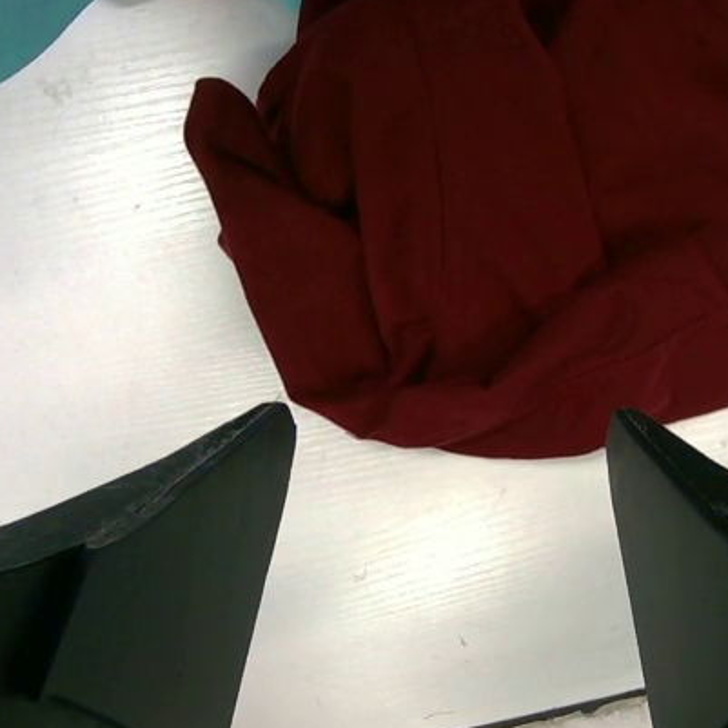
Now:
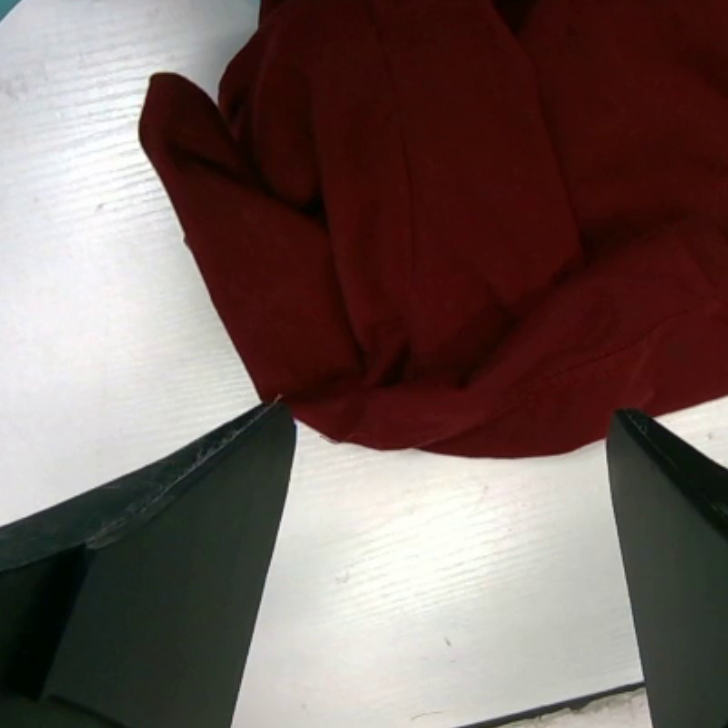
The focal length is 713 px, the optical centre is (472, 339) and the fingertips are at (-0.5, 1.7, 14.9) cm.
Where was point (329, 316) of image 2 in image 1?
[357, 316]
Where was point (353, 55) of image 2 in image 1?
[391, 64]
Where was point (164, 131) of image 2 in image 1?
[207, 133]
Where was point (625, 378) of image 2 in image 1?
[643, 383]
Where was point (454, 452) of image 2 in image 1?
[475, 453]
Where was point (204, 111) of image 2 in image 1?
[245, 115]
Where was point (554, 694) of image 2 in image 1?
[566, 697]
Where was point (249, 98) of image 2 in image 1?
[288, 105]
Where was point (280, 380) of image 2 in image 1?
[308, 378]
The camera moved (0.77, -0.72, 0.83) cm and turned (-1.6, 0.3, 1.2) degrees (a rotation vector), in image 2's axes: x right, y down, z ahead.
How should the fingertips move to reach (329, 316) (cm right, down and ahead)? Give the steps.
Same point in image 1: (357, 316)
Lens distortion: small
Without the rotation = (357, 316) rotated by (1.6, -0.3, -1.2) degrees = (352, 298)
Disparity in x = 352 - 329 = 23 px
Pixels from centre = 352 - 472 = -120 px
Depth = (focal length * move right - pixels from centre * move ahead) / disparity = (713 * 0.77 - (-120) * 0.83) / 23 = (549.01 - (-99.6)) / 23 = 648.61 / 23 = 28.2 cm
Right of the camera = (x - centre x) * depth / focal length = (329 - 472) * 28.2 / 713 = -5.7 cm
Down from the camera = (y - centre y) * depth / focal length = (316 - 339) * 28.2 / 713 = -0.9 cm
From the fingertips = (right, down, depth) - fingertips = (-5.7, -0.9, 28.2) - (-0.5, 1.7, 14.9) = (-5.2, -2.6, 13.3) cm
Is that point where the fingertips would close? no
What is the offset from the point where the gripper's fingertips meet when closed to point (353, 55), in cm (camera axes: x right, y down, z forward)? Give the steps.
Same point in image 1: (391, 64)
Lens distortion: small
Without the rotation = (391, 64) rotated by (1.6, -0.3, -1.2) degrees = (380, 43)
Disparity in x = 380 - 353 = 27 px
Pixels from centre = 380 - 472 = -92 px
Depth = (focal length * move right - pixels from centre * move ahead) / disparity = (713 * 0.77 - (-92) * 0.83) / 27 = (549.01 - (-76.36)) / 27 = 625.37 / 27 = 23.2 cm
Right of the camera = (x - centre x) * depth / focal length = (353 - 472) * 23.2 / 713 = -3.9 cm
Down from the camera = (y - centre y) * depth / focal length = (55 - 339) * 23.2 / 713 = -9.2 cm
From the fingertips = (right, down, depth) - fingertips = (-3.9, -9.2, 23.2) - (-0.5, 1.7, 14.9) = (-3.4, -10.9, 8.3) cm
Is that point where the fingertips would close? no
